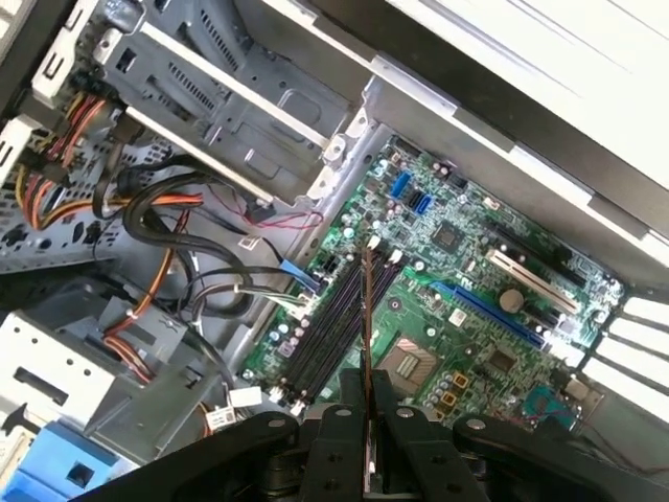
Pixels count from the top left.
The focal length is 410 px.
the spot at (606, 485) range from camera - 3.1 in.
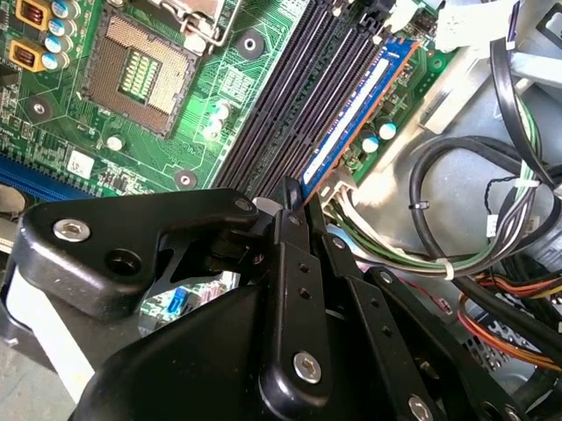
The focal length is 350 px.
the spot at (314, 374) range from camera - 2.5 in.
